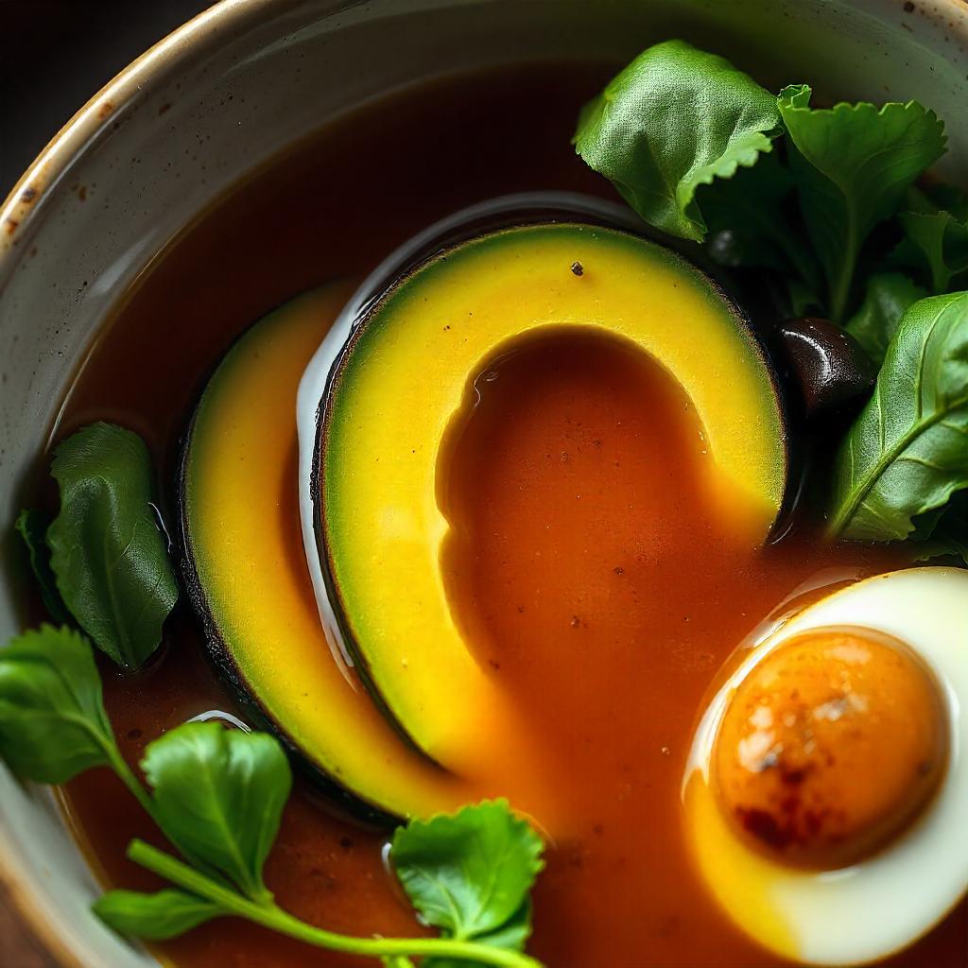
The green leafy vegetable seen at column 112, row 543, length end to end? approximately 1.4 inches
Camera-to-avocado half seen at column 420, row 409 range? approximately 9.7 inches
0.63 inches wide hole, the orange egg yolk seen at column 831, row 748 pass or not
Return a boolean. false
